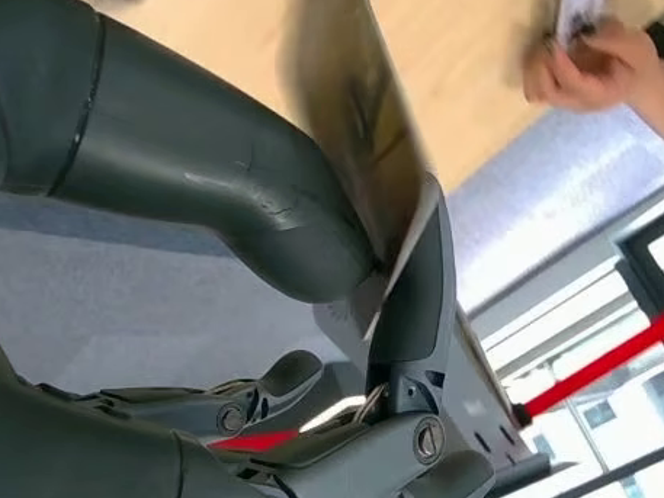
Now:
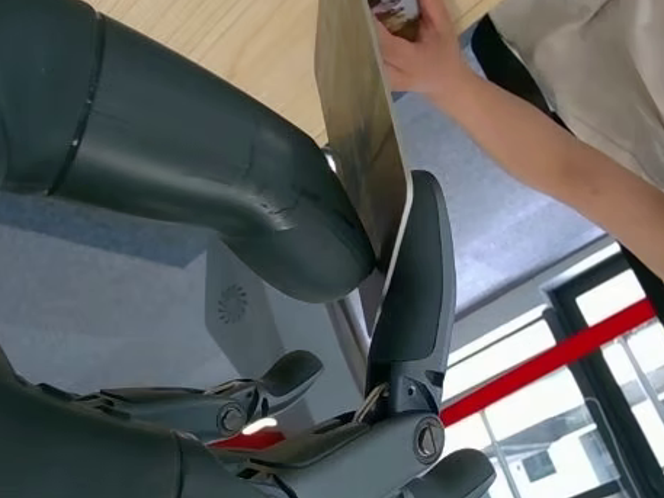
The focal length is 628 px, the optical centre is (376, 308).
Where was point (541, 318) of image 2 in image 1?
[614, 270]
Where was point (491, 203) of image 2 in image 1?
[562, 160]
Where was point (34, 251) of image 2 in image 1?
[127, 264]
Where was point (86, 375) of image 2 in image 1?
[177, 374]
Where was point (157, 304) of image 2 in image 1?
[241, 299]
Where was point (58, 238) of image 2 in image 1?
[149, 248]
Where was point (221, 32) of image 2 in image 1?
[430, 52]
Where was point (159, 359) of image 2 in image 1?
[243, 352]
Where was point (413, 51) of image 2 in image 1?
[607, 41]
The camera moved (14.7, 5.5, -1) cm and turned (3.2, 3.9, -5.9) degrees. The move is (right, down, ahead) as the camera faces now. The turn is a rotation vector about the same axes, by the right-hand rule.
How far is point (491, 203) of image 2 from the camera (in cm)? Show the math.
In image 1: (562, 160)
Lens distortion: small
With the camera's turn undone = (562, 160) rotated by (-3.2, -3.9, 5.9) degrees = (527, 216)
Parallax in x = 527 − 491 = 36 px
Pixels from centre = 527 − 376 = 151 px
Depth = (focal length × move right − pixels from centre × move ahead) ÷ parallax = (628 × 14.7 − 151 × (-1)) ÷ 36 = (9231.6 − (-151)) ÷ 36 = 9382.6 ÷ 36 = 260.6 cm
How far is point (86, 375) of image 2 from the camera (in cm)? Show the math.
In image 1: (177, 374)
Lens distortion: small
With the camera's turn undone = (177, 374) rotated by (-3.2, -3.9, 5.9) degrees = (120, 388)
Parallax in x = 120 − 86 = 34 px
Pixels from centre = 120 − 376 = -256 px
Depth = (focal length × move right − pixels from centre × move ahead) ÷ parallax = (628 × 14.7 − (-256) × (-1)) ÷ 34 = (9231.6 − 256) ÷ 34 = 8975.6 ÷ 34 = 264.0 cm
